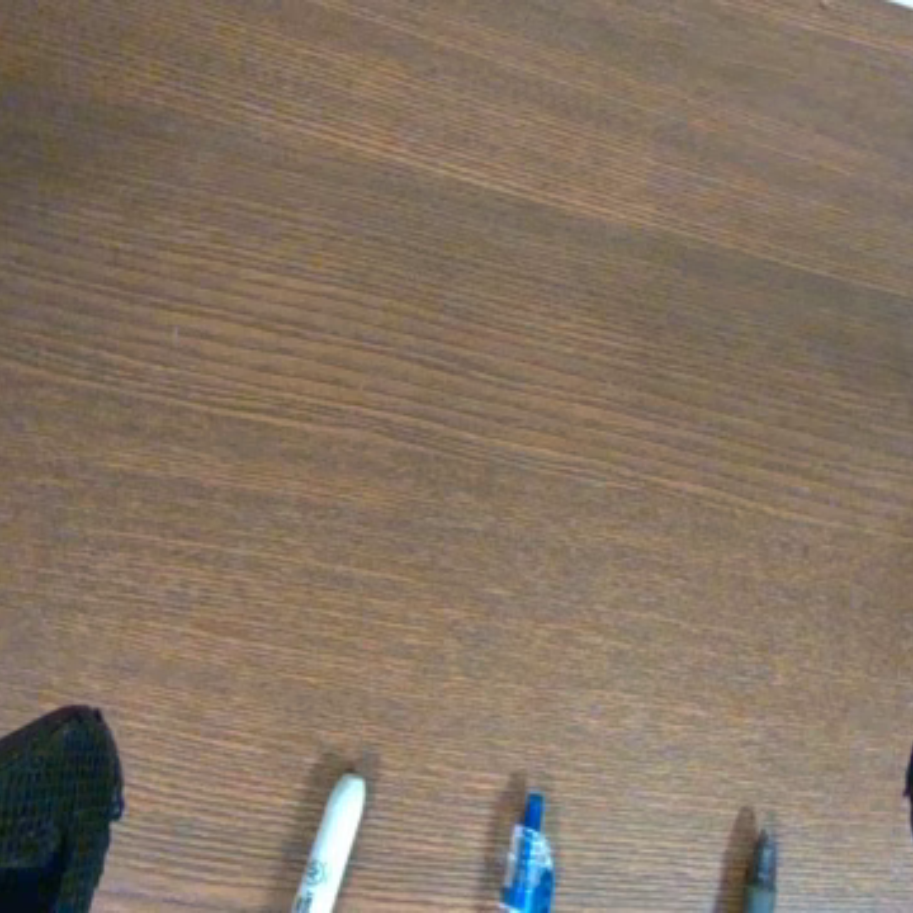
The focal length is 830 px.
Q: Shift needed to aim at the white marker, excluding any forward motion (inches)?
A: left by 2.2 inches / down by 5.3 inches
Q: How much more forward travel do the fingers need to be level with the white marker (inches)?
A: 4.1 inches
